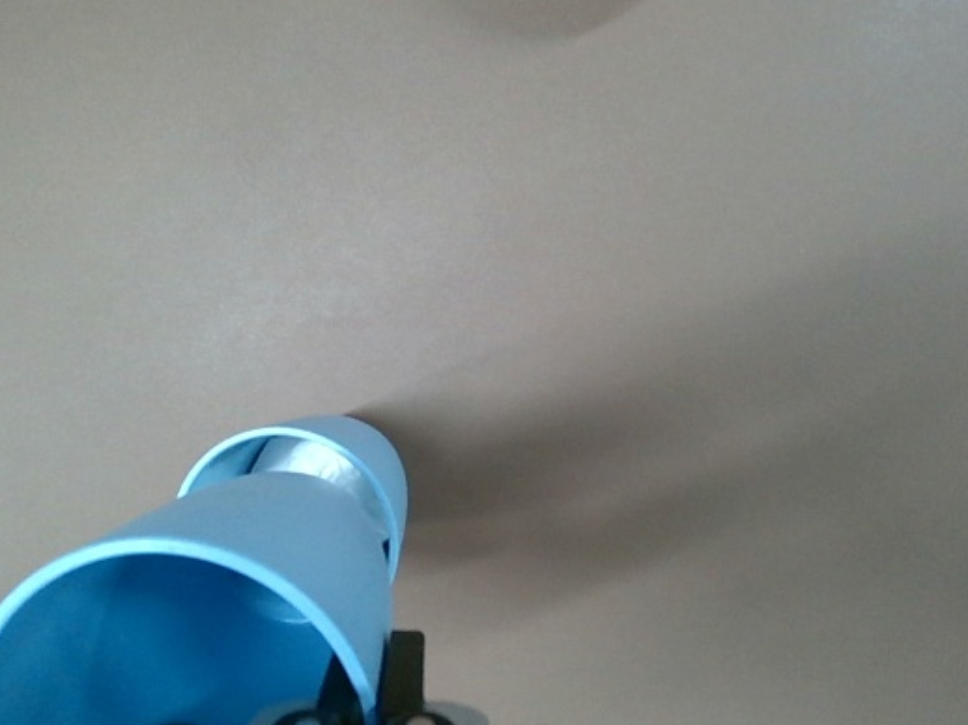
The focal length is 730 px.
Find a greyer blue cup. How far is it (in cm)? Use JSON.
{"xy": [210, 613], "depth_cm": 21.0}
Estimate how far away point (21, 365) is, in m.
0.36
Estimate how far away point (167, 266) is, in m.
0.34
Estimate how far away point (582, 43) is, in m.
0.31
